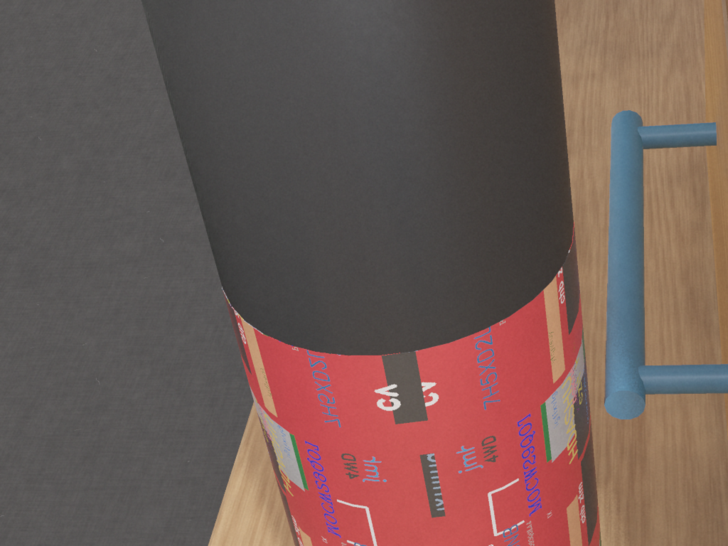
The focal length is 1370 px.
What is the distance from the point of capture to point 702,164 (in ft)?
2.018

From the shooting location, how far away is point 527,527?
1.141ft

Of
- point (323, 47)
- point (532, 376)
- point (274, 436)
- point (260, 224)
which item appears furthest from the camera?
point (274, 436)

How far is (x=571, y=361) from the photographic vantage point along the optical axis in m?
0.337

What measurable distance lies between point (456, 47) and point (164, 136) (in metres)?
2.186

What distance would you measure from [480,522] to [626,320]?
0.085 m

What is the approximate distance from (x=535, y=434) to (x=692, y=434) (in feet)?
0.555

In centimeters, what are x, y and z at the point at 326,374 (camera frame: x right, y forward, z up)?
(-0.8, 31.3, -2.3)

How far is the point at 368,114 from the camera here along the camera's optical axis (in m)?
0.268

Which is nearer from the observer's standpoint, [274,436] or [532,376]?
[532,376]

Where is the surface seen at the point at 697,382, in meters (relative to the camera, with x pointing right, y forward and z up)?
(0.090, 0.372, -0.030)

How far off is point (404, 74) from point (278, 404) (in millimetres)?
102

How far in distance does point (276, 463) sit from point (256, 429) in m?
0.167

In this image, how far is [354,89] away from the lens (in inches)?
10.41

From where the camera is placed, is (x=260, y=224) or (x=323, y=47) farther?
(x=260, y=224)

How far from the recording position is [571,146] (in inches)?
25.35

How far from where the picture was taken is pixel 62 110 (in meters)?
2.549

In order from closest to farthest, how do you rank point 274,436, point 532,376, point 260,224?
point 260,224 < point 532,376 < point 274,436

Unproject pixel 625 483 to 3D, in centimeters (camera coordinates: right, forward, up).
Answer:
(9.0, 47.1, -7.2)

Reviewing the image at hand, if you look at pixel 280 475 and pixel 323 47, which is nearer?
pixel 323 47

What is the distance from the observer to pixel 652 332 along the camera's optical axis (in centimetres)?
53.1

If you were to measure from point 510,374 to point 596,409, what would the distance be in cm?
19.4

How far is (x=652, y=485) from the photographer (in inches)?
18.45
